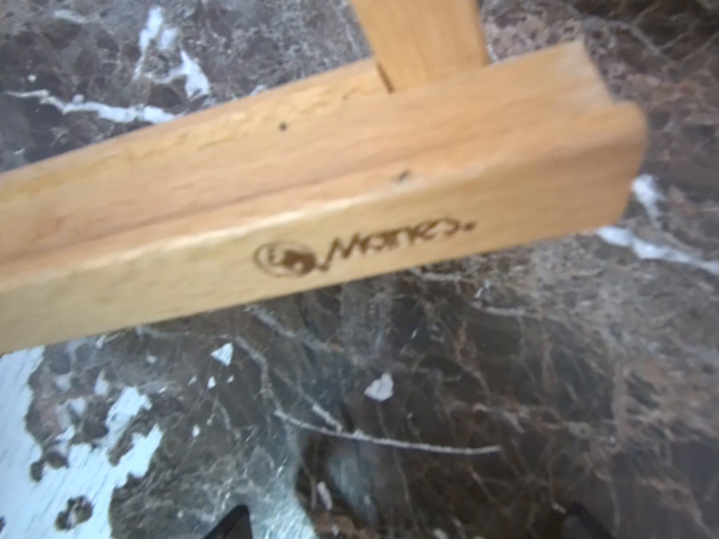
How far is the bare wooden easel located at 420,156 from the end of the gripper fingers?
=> 0.076 meters
